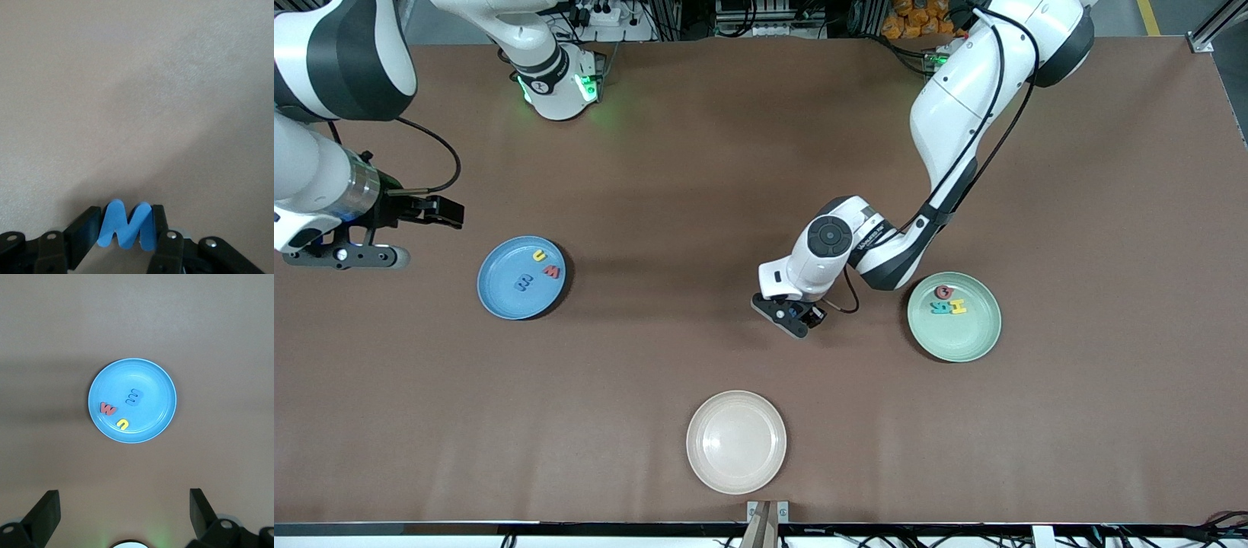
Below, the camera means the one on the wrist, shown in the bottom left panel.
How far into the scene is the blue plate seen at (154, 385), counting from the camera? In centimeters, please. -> Depth: 50.1 cm.
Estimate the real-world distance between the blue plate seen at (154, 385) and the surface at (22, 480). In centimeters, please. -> Somewhere around 40.3 cm.
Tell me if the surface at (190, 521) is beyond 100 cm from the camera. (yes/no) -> no
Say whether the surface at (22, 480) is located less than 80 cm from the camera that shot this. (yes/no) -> yes
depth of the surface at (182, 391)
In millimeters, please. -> I'd estimate 519 mm.
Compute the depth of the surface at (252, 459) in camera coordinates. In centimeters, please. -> The depth is 60.4 cm.
